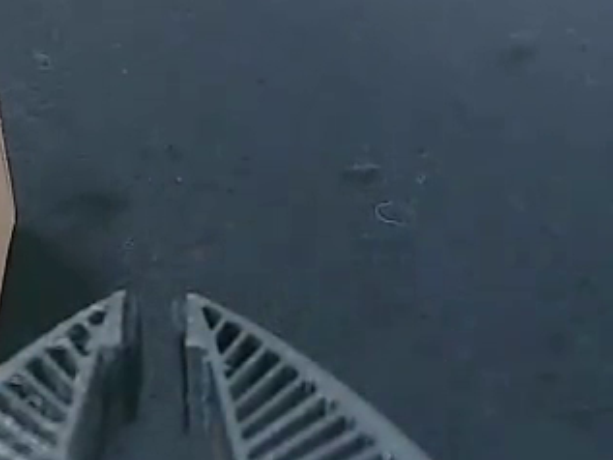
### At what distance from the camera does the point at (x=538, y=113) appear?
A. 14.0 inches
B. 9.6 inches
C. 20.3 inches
A

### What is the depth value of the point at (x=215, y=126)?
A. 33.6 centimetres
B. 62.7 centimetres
A

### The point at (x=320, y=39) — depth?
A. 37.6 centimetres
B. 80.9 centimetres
A

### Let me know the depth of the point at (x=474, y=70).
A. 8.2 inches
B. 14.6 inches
B

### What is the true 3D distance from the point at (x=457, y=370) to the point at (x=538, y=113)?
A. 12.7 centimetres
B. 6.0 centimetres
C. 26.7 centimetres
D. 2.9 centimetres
A

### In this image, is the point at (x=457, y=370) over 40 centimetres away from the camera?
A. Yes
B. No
B

